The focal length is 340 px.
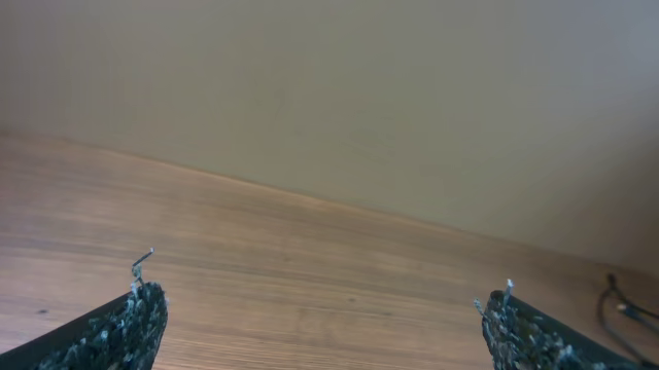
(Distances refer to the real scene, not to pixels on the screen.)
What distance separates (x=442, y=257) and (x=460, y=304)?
11.4cm

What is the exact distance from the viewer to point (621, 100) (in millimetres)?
610

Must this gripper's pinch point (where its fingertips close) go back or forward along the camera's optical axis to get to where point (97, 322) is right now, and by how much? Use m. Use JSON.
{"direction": "back", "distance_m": 0.027}

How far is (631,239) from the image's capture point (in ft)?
2.565

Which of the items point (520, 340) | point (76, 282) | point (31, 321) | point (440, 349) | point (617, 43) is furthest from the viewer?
point (617, 43)

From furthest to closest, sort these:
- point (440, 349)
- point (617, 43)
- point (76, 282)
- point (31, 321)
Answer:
point (617, 43) > point (440, 349) > point (76, 282) > point (31, 321)

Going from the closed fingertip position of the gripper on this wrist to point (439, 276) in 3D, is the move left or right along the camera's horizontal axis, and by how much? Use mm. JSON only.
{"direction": "right", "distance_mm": 182}

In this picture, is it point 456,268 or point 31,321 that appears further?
point 456,268

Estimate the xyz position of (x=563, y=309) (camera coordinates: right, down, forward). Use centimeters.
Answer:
(41.1, 21.8, 58.1)

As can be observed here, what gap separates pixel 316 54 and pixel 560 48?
41.3cm

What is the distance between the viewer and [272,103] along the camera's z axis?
569 mm

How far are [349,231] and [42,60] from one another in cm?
55.5

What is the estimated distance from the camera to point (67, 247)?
14.81 inches

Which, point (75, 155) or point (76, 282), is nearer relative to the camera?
point (76, 282)

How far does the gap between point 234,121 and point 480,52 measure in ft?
1.417

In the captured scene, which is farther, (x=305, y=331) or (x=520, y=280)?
(x=520, y=280)

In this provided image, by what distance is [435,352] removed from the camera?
410mm

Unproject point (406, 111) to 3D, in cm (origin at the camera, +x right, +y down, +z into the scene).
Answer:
(13.5, -13.3, 59.3)

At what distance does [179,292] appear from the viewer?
37.1cm

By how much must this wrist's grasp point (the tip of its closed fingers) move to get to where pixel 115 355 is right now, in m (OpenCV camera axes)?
(-0.048, 0.005, -0.019)

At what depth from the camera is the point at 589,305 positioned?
62.3 centimetres

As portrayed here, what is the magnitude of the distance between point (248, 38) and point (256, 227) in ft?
0.967

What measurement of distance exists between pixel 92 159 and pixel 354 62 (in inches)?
17.91

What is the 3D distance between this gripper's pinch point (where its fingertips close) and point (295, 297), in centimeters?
34.2

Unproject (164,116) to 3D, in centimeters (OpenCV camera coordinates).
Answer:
(-28.2, -11.8, 56.5)

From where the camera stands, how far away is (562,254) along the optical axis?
0.786 metres

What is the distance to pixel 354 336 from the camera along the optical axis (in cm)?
39.4
